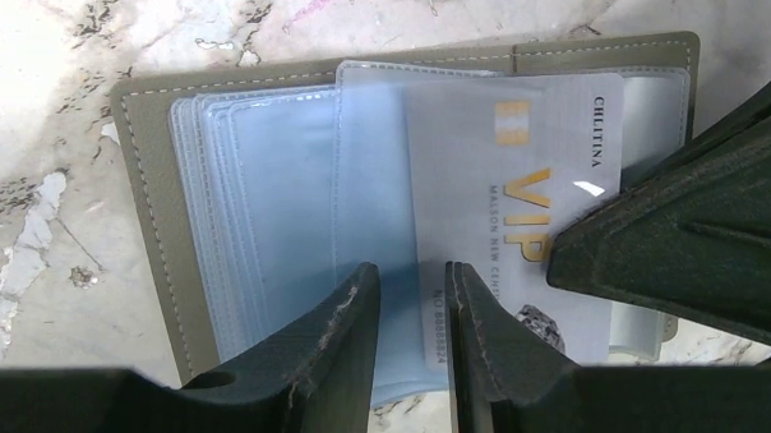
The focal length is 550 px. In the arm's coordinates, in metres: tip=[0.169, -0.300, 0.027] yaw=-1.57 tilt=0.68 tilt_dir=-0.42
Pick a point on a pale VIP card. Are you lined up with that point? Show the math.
Pale VIP card: pixel (516, 137)
Where the gripper would land if lowered vertically: (406, 265)
Gap right in the picture ≈ 0.027 m
Gap up in the picture ≈ 0.036 m
Picture right, in the arm's axes = (cos(yaw), sin(yaw)) = (cos(-1.57), sin(-1.57)) = (0.001, -1.000)
Picture up, in the arm's axes = (-sin(yaw), cos(yaw)) = (1.000, 0.001)
Move = gap right · picture right + gap up · picture up = 0.027 · (0.001, -1.000) + 0.036 · (1.000, 0.001) = (0.036, -0.027) m
New position = tip + move = (0.169, -0.300) + (0.036, -0.027) = (0.205, -0.327) m
Distance to move = √(0.036² + (-0.027)²) = 0.045 m
Lined up (within 0.02 m)? 0.045 ≥ 0.02, so no
